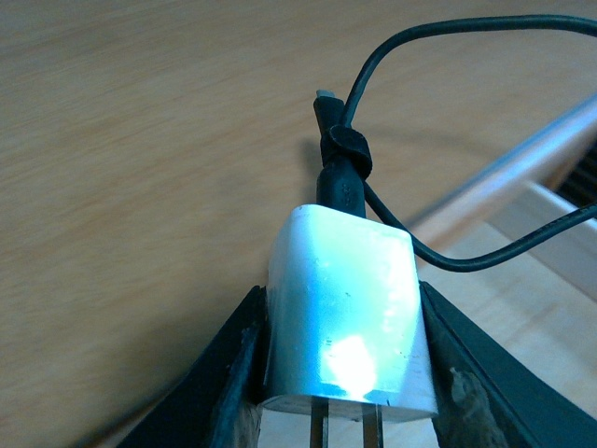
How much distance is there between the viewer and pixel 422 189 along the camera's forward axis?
0.196 m

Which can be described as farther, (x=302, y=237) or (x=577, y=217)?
(x=577, y=217)

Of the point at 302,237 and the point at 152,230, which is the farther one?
the point at 152,230

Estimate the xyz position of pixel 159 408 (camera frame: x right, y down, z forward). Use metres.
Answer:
(-0.024, 0.030, 0.063)

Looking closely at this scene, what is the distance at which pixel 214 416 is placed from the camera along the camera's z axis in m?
0.061

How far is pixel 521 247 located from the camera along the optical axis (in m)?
0.134

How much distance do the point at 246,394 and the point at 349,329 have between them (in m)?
0.025

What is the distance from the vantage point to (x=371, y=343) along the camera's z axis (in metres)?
0.077

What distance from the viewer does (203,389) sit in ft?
0.213

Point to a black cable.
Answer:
(373, 56)

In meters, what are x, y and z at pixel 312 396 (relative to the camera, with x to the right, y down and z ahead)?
(0.003, 0.031, 0.069)

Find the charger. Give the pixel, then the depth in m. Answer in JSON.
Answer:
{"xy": [340, 318], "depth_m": 0.077}

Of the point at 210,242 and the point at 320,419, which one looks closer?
the point at 320,419

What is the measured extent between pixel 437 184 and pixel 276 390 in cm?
15.9

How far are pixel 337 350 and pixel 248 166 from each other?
0.465 feet

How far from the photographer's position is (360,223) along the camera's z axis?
0.093 metres

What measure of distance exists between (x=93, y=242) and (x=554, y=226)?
18.4 cm

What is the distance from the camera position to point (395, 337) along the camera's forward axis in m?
0.078

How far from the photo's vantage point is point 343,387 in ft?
0.231
